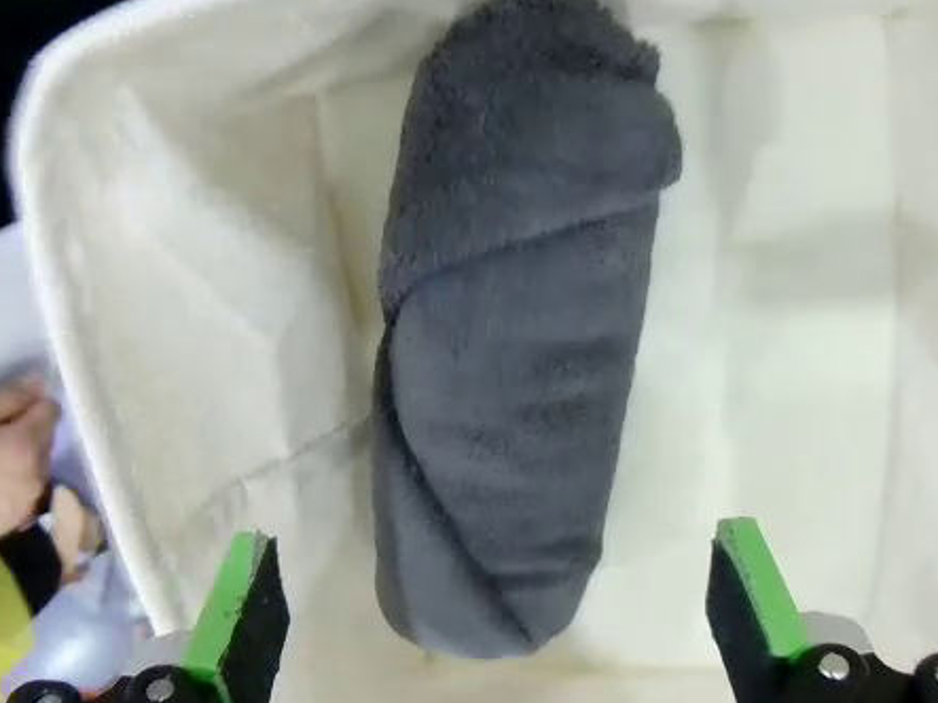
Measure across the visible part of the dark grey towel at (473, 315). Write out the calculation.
Actual size ≈ 7.2 cm
Edge pixels: (383, 300), (637, 343)
Apparent size = √((637 - 383)² + (343 - 300)²) = 258 px
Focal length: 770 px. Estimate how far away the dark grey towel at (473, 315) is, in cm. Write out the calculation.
Depth = focal length × actual size / apparent size = 770 × 7.2 / 258 = 21.5 cm
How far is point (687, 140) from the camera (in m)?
0.236
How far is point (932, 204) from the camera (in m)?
0.199
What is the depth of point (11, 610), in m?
1.336
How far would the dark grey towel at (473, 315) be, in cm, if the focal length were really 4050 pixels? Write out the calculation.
Depth = focal length × actual size / apparent size = 4050 × 7.2 / 258 = 113.0 cm
